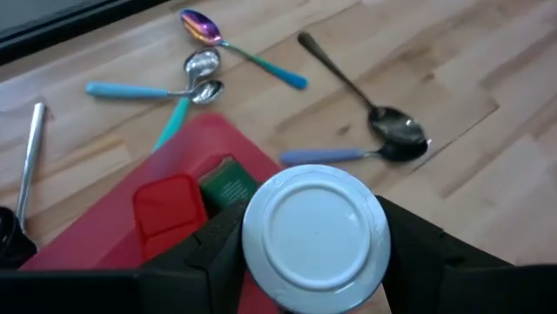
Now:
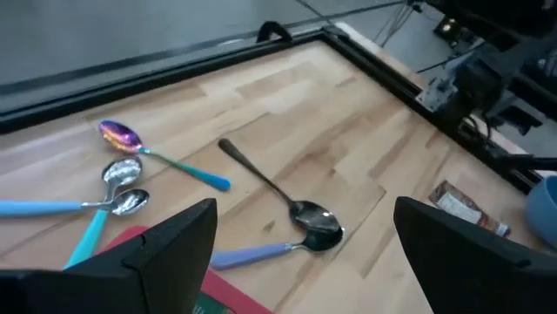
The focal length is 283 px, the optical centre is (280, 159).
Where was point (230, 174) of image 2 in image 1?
[308, 72]
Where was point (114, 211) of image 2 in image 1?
[193, 100]
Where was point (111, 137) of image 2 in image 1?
[191, 27]
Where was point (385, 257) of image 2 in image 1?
[476, 183]
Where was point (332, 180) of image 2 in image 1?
[427, 86]
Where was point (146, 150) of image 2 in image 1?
[224, 42]
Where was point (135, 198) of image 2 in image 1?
[211, 89]
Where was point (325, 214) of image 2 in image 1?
[409, 123]
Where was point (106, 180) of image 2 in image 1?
[187, 70]
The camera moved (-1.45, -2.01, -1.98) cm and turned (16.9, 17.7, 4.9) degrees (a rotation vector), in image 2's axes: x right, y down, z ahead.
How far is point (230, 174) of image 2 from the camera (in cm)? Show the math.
Same point in image 1: (308, 72)
Lens distortion: small
With the camera's turn undone = (308, 72) rotated by (-16.9, -17.7, -4.9) degrees = (216, 160)
Parallax in x = 216 - 230 = -14 px
Pixels from centre = 216 - 280 = -64 px
Depth = (focal length × move right - pixels from centre × move ahead) / parallax = (283 × (-1.45) - (-64) × (-1.98)) / (-14) = (-410.35 - 126.72) / (-14) = -537.07 / (-14) = 38.4 cm
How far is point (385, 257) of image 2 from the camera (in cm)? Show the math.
Same point in image 1: (476, 183)
Lens distortion: small
With the camera's turn undone = (476, 183) rotated by (-16.9, -17.7, -4.9) degrees = (378, 250)
Parallax in x = 378 - 385 = -7 px, too small to triangulate
Depth ≈ 37.4 cm
